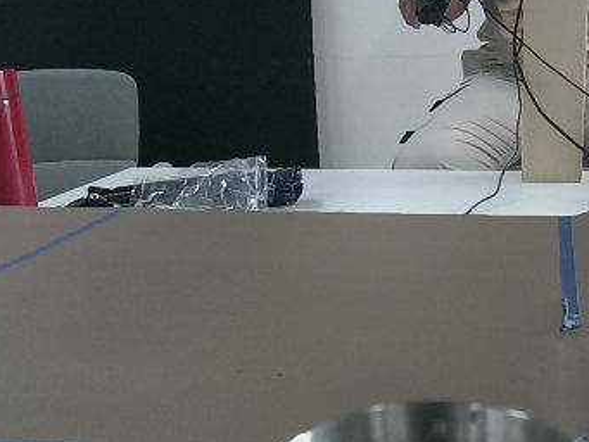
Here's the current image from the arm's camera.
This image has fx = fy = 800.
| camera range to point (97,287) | 56 cm |
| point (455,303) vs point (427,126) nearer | point (455,303) |
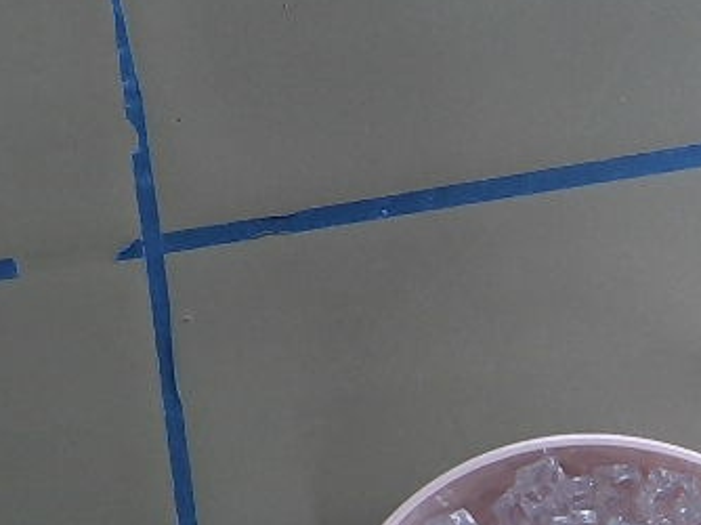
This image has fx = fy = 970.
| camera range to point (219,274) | 46 cm |
